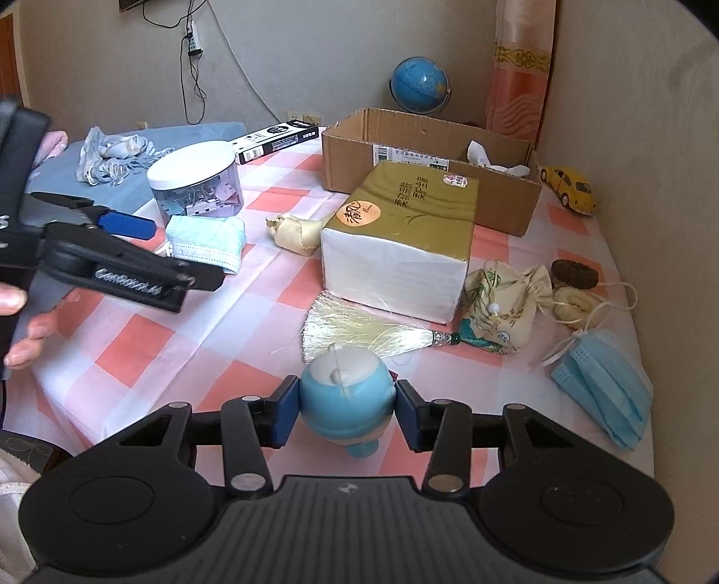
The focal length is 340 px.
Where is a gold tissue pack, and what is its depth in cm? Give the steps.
Position in the image: (400, 243)
Edge pixels: (329, 219), (470, 255)
Size in the image = √((470 - 329)² + (255 - 219)²) = 146 px
True size ≈ 9.5 cm
Depth = focal length × true size / size in the image = 340 × 9.5 / 146 = 22.1 cm
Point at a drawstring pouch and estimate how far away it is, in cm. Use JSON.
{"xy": [503, 305], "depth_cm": 20.9}
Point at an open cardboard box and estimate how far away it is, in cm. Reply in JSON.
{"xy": [502, 196], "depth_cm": 28.8}
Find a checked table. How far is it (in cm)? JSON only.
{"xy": [148, 341], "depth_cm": 22.5}
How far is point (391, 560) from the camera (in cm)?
3.9
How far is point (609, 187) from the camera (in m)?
0.33
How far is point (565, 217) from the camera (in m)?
0.35
